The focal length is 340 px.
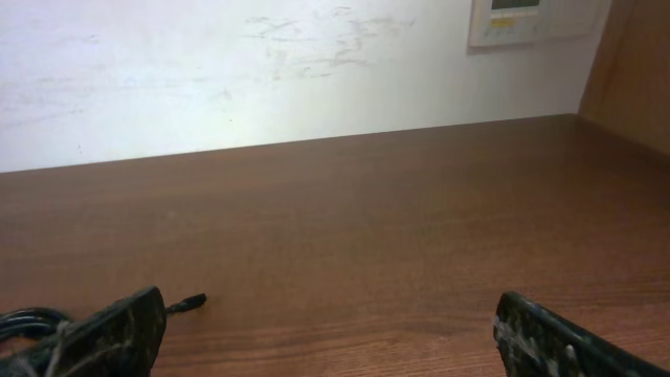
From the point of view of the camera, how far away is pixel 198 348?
27.2 cm

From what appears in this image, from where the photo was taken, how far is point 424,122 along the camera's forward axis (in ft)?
2.048

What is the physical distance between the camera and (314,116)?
597 millimetres

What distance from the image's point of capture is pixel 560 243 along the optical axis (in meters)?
0.347

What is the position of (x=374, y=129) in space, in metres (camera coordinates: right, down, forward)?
(0.077, -0.105, 0.621)

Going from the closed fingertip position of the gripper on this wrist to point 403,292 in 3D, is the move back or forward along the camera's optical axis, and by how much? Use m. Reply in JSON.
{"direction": "forward", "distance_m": 0.212}

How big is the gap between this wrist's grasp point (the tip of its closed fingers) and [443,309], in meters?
0.225

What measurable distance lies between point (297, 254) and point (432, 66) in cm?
40.7

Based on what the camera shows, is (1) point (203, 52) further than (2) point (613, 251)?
Yes

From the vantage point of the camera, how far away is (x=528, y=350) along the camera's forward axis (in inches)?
3.19

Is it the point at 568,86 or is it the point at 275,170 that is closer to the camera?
the point at 275,170

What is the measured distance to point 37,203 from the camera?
49.0 centimetres

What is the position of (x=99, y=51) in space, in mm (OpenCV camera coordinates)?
(-352, -205, 510)

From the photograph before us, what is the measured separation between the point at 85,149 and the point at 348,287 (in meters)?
0.538

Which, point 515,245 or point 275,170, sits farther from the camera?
point 275,170

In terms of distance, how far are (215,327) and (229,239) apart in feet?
0.392

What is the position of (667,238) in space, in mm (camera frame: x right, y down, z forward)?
(340, 52, 342)

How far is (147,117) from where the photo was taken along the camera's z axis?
0.566 meters

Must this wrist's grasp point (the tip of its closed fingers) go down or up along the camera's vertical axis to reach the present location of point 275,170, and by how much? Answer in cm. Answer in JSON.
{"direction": "up", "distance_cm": 6.1}

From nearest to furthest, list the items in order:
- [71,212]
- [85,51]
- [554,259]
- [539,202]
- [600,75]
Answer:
[554,259] < [539,202] < [71,212] < [85,51] < [600,75]

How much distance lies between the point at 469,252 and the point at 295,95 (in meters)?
0.378

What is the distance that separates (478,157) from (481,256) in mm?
226

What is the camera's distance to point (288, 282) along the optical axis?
326 mm

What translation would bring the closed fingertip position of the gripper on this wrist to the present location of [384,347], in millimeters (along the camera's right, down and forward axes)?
(41, 89, 167)

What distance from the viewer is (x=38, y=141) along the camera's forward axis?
1.855 ft

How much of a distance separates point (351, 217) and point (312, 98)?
25.9cm

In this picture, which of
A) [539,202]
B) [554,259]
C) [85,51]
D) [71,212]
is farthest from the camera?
[85,51]
